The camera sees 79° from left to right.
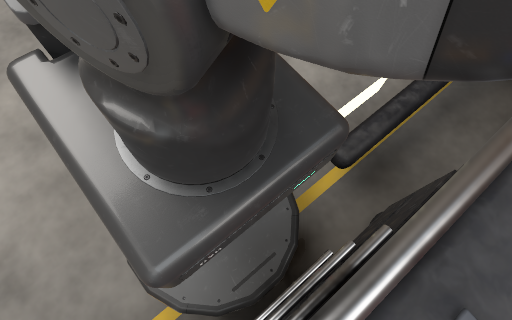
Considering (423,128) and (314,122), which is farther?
(423,128)

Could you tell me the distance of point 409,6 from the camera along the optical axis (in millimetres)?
76

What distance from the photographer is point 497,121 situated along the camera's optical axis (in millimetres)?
1471

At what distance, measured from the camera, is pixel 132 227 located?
27.4cm

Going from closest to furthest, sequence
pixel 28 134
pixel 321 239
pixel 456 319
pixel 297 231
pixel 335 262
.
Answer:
pixel 456 319 → pixel 335 262 → pixel 297 231 → pixel 321 239 → pixel 28 134

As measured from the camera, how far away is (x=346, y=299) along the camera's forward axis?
0.308 meters

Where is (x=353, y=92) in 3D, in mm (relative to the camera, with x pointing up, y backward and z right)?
(323, -1491, 466)

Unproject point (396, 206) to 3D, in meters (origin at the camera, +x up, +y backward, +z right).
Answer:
(-0.147, -0.989, 0.445)

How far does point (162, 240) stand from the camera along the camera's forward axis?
271 millimetres

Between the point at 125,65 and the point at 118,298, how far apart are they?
3.822 feet

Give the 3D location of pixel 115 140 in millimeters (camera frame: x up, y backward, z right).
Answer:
(19, -303, -137)

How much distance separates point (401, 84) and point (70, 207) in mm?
1566

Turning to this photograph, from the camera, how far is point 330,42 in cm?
9.8

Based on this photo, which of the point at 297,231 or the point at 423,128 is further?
the point at 423,128

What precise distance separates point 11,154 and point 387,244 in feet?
4.883

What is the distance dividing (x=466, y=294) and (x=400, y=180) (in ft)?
3.352

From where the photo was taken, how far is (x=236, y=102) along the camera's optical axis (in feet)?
0.717

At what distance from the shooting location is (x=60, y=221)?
3.901ft

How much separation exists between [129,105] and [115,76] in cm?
3.2

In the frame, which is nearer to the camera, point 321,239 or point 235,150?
point 235,150

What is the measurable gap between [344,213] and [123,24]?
1.240 meters

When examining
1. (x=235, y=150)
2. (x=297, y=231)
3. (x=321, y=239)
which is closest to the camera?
(x=235, y=150)

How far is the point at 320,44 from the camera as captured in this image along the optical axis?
10.1 centimetres
